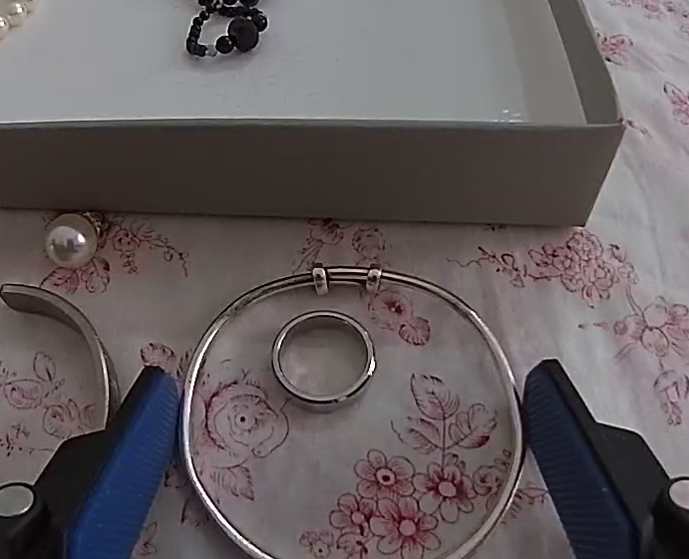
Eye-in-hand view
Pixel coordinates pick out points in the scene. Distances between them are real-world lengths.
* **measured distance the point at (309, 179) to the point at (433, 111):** 5.4 cm
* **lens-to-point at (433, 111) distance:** 17.0 cm
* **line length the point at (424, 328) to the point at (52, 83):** 14.7 cm
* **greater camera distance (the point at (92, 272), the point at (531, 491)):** The point at (92, 272)
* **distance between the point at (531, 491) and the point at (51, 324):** 11.4 cm
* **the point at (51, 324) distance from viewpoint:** 13.7 cm
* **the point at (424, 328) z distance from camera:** 13.5 cm
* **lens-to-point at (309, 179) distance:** 13.6 cm
